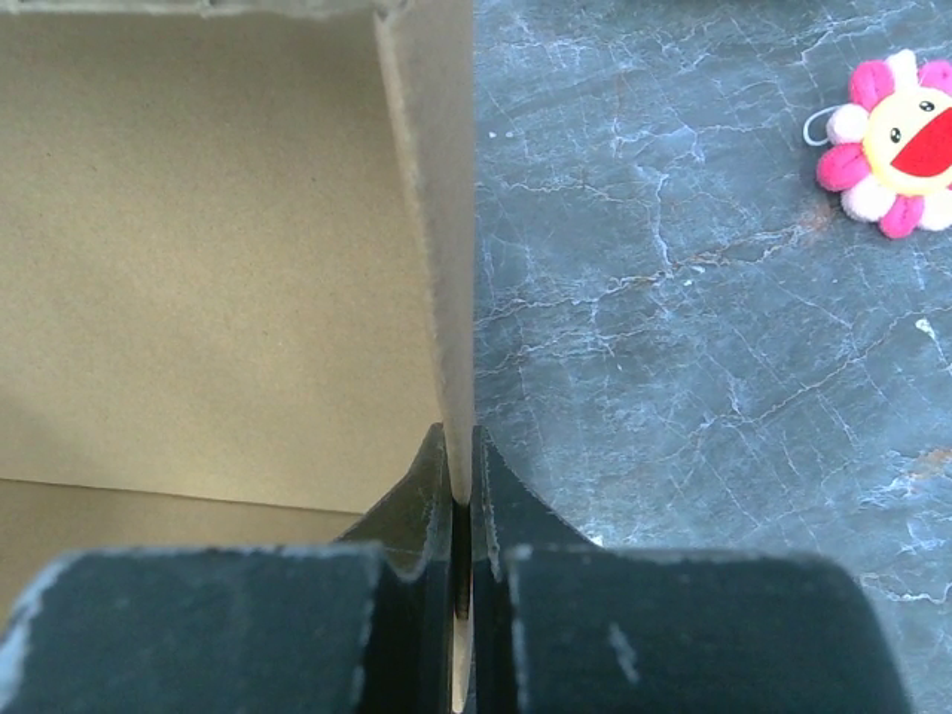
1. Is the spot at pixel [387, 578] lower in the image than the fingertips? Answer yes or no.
yes
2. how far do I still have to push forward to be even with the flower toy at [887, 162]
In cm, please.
11.1
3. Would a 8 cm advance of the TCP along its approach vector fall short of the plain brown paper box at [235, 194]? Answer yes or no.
no
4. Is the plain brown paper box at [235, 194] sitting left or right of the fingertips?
left
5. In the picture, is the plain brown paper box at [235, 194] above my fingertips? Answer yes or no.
yes
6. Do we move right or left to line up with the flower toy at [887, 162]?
right
